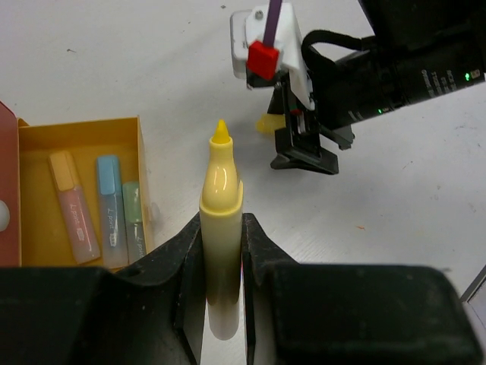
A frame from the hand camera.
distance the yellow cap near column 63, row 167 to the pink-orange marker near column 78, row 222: 5.8 centimetres.
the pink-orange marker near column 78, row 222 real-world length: 11.2 centimetres.
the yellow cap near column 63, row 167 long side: 4.0 centimetres.
